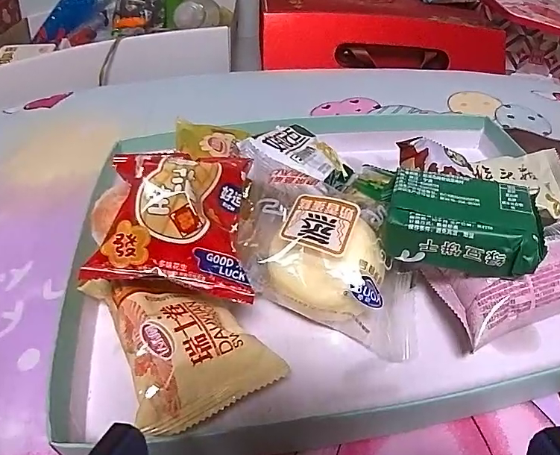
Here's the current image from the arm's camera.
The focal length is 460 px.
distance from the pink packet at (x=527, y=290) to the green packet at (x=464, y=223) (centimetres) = 5
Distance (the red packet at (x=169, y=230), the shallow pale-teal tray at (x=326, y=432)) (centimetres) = 10
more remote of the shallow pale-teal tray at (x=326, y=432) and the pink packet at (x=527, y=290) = pink packet
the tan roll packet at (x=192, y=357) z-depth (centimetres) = 17
